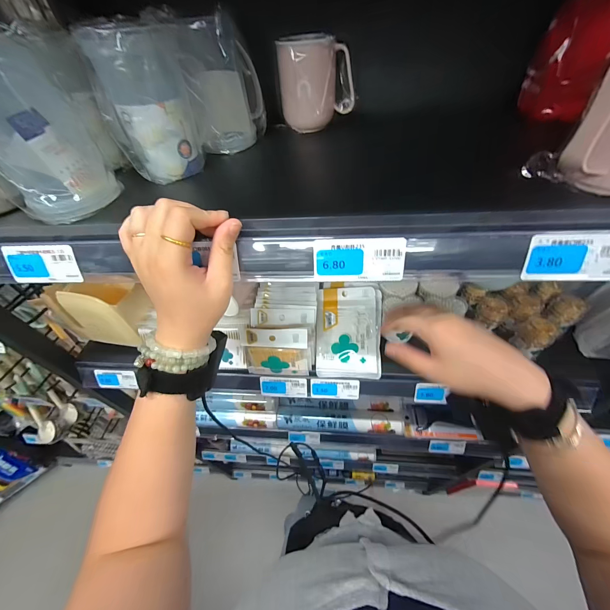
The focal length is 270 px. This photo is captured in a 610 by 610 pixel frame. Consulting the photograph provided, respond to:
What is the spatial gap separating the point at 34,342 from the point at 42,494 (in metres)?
1.375

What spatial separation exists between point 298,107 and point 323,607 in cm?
54.1

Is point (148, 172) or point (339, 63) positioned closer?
point (148, 172)

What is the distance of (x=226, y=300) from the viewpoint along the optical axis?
243 millimetres

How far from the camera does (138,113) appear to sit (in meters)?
0.285

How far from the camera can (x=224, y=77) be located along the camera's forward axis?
33.6cm

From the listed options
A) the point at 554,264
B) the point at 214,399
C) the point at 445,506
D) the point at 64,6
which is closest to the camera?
the point at 554,264

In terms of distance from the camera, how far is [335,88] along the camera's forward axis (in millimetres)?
393

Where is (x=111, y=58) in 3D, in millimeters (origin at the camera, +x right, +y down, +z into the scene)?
(-179, -228, 247)

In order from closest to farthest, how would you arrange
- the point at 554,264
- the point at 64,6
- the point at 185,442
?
the point at 554,264, the point at 185,442, the point at 64,6

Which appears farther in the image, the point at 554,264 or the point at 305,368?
the point at 305,368

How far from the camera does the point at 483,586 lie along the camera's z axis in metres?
0.214

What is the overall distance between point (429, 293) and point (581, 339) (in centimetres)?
25.0

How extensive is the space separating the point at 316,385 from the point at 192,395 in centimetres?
22.8

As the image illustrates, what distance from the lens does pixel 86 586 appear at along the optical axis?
22.8 cm

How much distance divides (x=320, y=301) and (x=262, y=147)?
0.264 metres

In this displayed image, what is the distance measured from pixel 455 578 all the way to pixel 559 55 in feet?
1.860

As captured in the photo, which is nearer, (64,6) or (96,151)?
(96,151)

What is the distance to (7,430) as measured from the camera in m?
0.976

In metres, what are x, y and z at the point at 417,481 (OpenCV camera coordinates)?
(0.455, 0.714, 1.082)

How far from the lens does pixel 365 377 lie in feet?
1.414

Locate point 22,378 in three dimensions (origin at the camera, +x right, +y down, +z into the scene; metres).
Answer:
(-0.791, 0.207, 0.749)

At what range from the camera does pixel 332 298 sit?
1.498 feet
